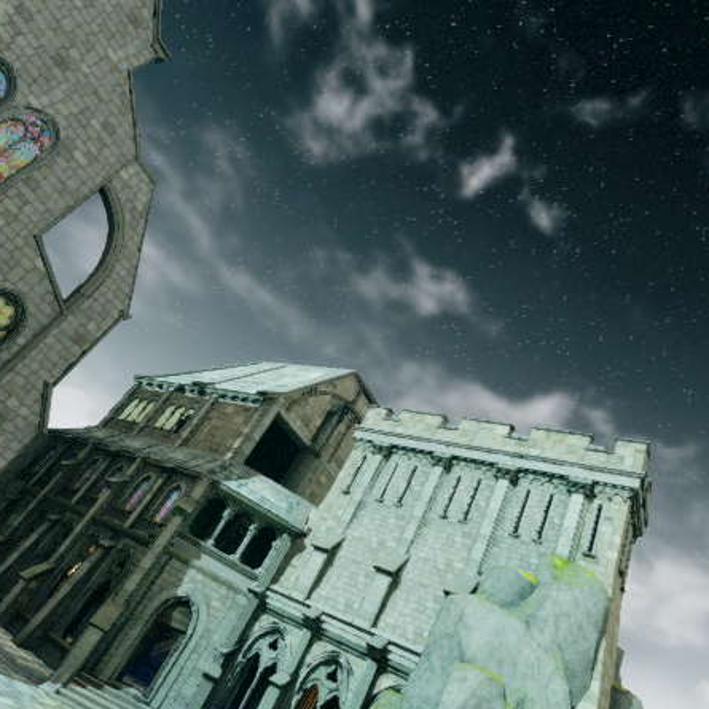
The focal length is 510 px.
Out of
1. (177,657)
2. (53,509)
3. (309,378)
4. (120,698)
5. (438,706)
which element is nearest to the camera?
(438,706)

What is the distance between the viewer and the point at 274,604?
21.3 metres

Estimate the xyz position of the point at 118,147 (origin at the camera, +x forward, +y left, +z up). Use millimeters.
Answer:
(26037, 11053, 9684)

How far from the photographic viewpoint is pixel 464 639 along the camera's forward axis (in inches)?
608

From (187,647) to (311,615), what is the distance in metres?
5.48

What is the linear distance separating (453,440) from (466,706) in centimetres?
1205

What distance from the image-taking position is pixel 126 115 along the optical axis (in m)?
26.3

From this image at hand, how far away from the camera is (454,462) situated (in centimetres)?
2318

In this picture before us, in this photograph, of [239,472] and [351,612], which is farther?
[239,472]

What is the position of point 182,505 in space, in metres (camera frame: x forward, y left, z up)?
(22.51, 7.46, -6.73)

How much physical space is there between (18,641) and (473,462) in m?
20.0

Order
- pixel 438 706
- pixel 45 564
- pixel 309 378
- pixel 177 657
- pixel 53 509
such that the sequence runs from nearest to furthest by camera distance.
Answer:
1. pixel 438 706
2. pixel 177 657
3. pixel 45 564
4. pixel 53 509
5. pixel 309 378

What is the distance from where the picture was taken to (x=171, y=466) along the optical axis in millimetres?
25128

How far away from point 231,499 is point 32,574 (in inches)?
355

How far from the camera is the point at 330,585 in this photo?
69.1 ft

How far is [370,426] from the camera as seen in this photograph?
27052 mm

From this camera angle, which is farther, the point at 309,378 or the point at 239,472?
the point at 309,378

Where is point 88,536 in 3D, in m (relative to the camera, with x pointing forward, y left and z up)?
(24.26, 12.37, -8.62)

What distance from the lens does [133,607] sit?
20.7 metres

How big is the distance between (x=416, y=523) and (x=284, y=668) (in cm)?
765

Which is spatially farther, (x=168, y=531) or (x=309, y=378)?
(x=309, y=378)

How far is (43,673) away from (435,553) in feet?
49.1

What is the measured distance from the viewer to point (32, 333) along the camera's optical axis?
23276 mm
